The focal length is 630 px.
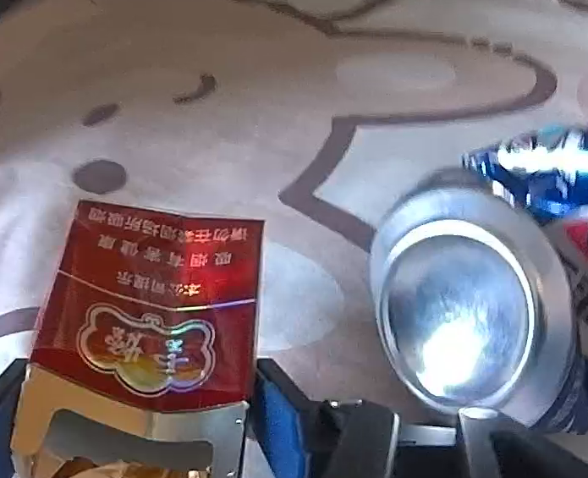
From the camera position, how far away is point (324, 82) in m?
0.33

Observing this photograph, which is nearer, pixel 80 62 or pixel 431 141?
pixel 431 141

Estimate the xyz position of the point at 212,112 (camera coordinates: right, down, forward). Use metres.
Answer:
(-0.039, -0.063, 0.308)

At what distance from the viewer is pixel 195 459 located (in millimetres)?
122

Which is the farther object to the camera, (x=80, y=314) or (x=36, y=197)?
(x=36, y=197)

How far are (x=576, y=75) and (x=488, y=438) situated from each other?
0.944 feet

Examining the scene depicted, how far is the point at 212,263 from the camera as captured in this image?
14.4 centimetres

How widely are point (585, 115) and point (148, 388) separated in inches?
10.35

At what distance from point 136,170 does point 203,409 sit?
168 millimetres

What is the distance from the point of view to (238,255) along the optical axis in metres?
0.15

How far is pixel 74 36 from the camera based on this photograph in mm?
384

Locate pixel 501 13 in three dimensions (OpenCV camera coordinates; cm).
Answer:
(13.6, -13.7, 36.5)

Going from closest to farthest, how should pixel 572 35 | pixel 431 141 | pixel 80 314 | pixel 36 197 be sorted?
1. pixel 80 314
2. pixel 36 197
3. pixel 431 141
4. pixel 572 35

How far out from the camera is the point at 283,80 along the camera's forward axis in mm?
330

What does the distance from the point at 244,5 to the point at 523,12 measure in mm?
188

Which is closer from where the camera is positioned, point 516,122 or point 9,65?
point 516,122

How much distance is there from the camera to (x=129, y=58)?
1.167 feet

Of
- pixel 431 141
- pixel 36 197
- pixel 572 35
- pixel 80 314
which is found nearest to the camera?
pixel 80 314

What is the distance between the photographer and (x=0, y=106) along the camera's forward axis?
0.33 m

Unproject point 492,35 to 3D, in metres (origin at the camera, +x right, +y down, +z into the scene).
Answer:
(0.124, -0.118, 0.353)

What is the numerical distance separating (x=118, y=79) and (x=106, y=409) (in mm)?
257

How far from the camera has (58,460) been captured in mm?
117

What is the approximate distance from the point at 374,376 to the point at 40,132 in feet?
0.69
